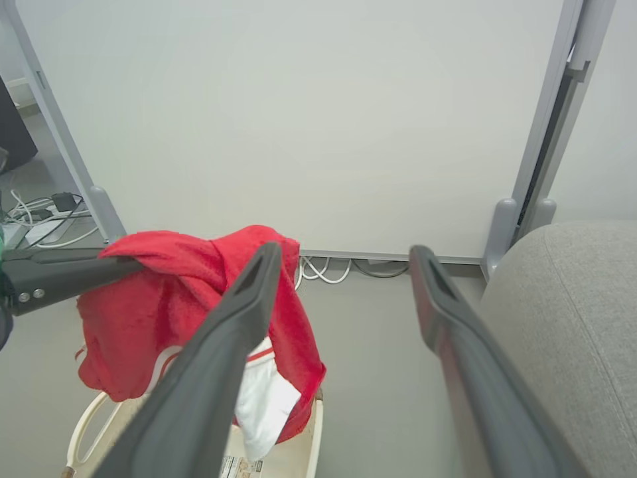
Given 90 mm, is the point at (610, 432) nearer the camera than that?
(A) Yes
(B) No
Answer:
(B) No
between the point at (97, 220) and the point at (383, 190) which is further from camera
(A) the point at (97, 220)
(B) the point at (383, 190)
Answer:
(A) the point at (97, 220)
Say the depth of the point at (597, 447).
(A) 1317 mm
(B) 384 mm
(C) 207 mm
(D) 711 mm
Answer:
(C) 207 mm
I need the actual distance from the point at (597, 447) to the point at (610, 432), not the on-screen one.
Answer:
15 mm
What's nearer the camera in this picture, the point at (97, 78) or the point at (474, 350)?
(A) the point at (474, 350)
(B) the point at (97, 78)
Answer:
(A) the point at (474, 350)
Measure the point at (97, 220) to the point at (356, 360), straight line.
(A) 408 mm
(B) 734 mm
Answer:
(B) 734 mm
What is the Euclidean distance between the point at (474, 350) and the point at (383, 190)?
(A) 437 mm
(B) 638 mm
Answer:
(B) 638 mm
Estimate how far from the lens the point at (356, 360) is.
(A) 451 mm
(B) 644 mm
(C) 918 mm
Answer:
(B) 644 mm
